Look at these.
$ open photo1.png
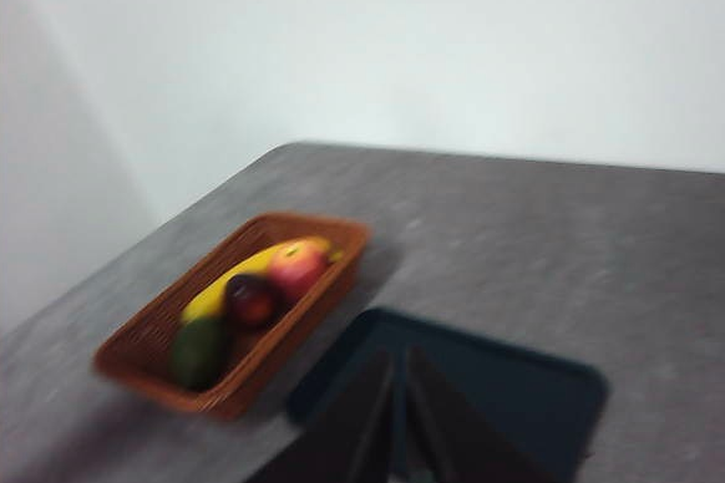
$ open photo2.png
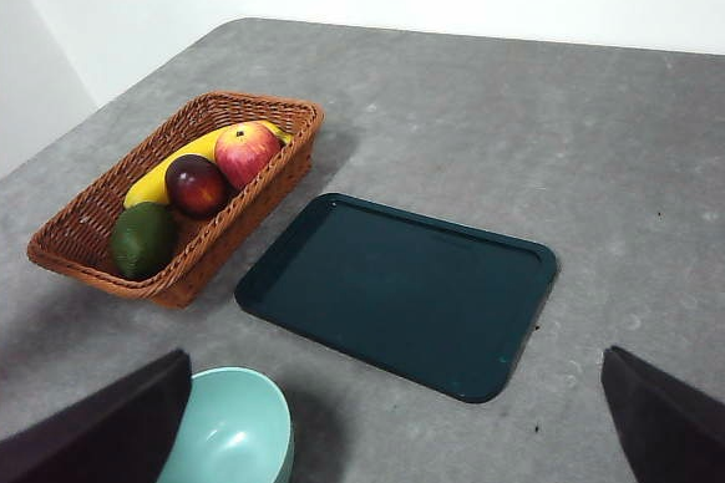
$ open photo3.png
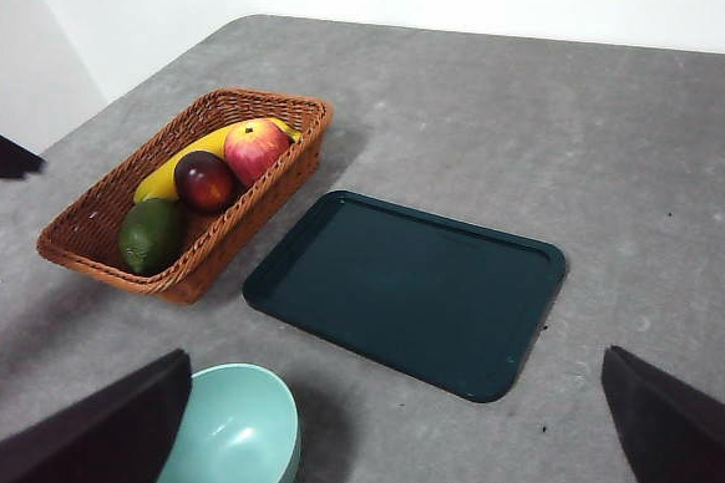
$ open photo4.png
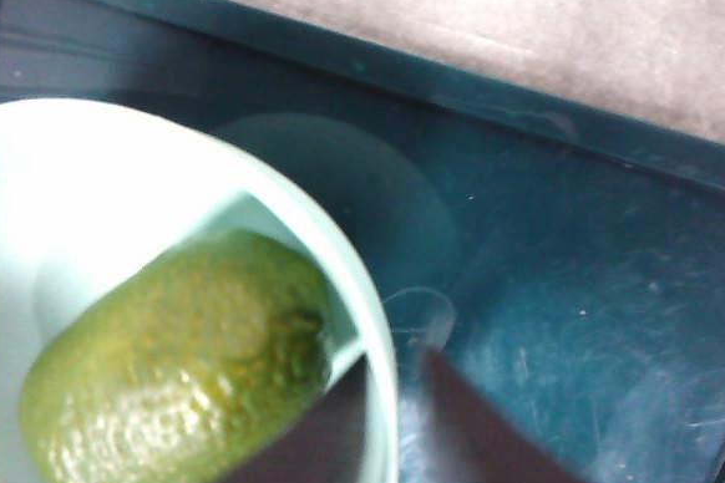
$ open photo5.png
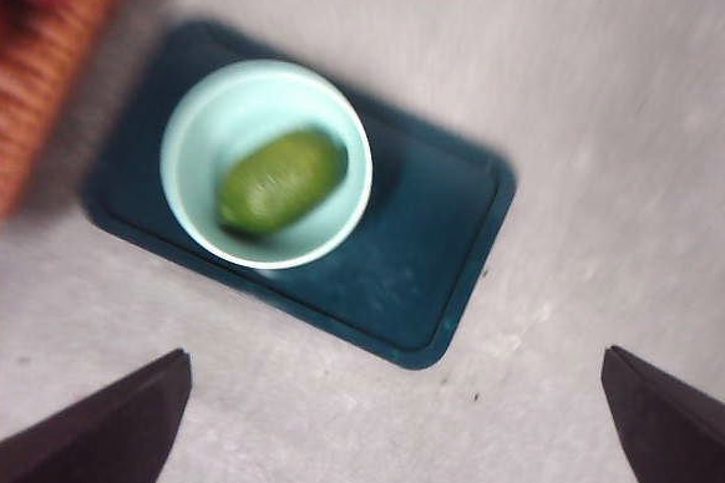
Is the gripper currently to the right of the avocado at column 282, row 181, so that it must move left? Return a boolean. true
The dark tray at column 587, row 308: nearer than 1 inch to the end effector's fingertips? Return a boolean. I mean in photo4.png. false
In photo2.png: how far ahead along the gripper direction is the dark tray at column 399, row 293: approx. 13.2 inches
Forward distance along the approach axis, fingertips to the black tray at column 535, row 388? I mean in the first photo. approx. 12.0 inches
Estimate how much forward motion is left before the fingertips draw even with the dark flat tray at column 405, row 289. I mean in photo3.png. approx. 13.3 inches
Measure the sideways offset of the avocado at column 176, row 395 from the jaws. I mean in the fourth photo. left by 1.7 inches
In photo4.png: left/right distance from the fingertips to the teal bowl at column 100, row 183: left by 2.9 inches
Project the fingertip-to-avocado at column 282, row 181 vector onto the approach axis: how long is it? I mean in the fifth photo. approx. 8.6 inches
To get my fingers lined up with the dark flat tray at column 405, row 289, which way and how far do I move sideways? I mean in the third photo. right by 0.3 inches
